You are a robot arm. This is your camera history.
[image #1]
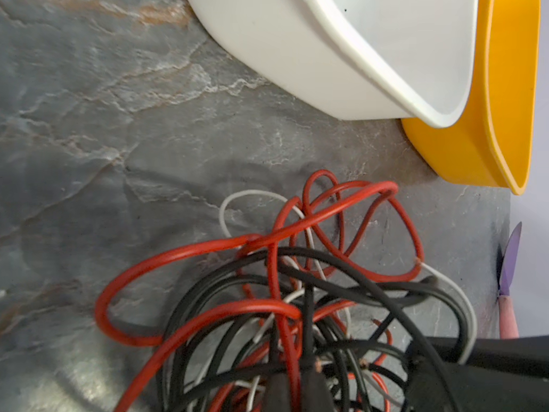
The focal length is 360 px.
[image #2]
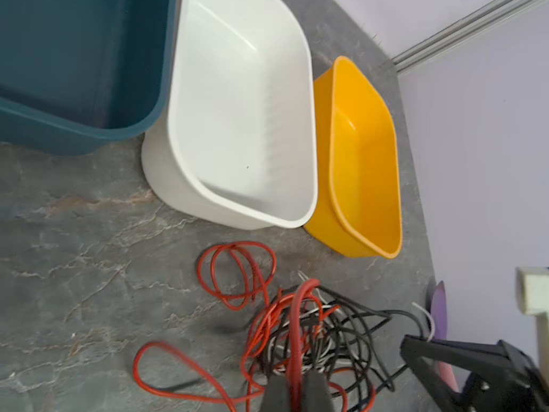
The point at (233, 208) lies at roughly 10.5 inches from the camera.
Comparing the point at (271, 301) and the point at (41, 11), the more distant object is the point at (271, 301).
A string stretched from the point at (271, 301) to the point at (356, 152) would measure 11.9 inches.
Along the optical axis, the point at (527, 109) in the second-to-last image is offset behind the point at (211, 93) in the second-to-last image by 7.1 inches.
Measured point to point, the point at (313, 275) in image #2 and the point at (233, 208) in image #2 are 7.4 inches apart.
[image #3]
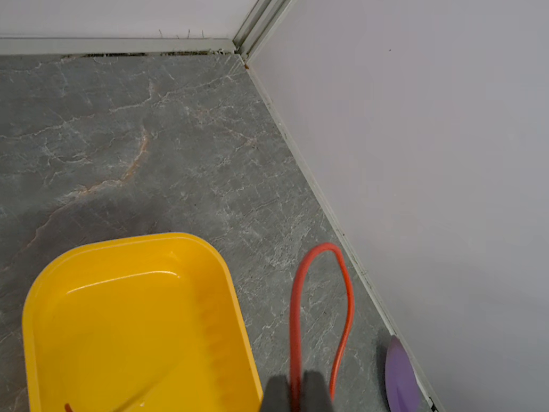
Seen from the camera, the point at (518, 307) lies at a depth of 18.7 inches.
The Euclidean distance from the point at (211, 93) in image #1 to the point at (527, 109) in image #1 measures 12.8 inches.
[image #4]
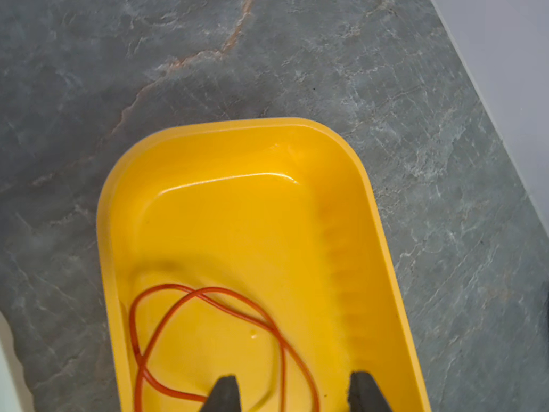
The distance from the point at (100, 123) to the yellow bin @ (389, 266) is 8.4 inches.
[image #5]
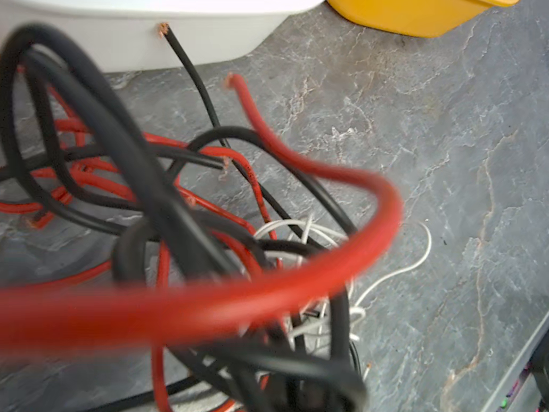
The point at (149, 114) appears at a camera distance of 6.5 inches.
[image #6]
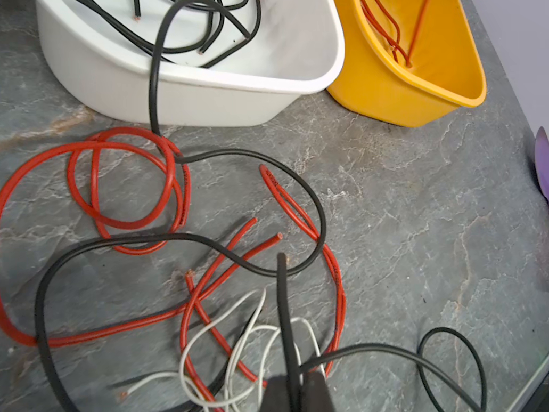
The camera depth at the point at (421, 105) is 11.1 inches.
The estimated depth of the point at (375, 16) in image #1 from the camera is 9.0 inches.
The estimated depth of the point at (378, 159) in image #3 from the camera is 21.5 inches.
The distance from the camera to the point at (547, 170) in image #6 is 19.2 inches.
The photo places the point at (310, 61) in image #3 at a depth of 22.7 inches.
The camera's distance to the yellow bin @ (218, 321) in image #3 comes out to 14.2 inches.
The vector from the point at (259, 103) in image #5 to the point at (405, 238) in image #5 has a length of 4.9 inches.
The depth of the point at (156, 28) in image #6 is 8.8 inches.
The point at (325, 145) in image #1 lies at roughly 8.1 inches from the camera.
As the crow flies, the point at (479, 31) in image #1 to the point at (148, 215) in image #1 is 8.6 inches.
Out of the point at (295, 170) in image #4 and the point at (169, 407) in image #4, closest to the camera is the point at (169, 407) in image #4.
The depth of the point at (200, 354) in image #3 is 14.6 inches.
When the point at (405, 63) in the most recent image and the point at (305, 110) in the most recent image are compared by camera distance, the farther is the point at (405, 63) in the most recent image.
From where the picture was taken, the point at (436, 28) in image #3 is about 17.3 inches away.
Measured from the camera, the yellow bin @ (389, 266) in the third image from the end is 9.0 inches away.
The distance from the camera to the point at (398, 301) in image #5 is 8.8 inches.
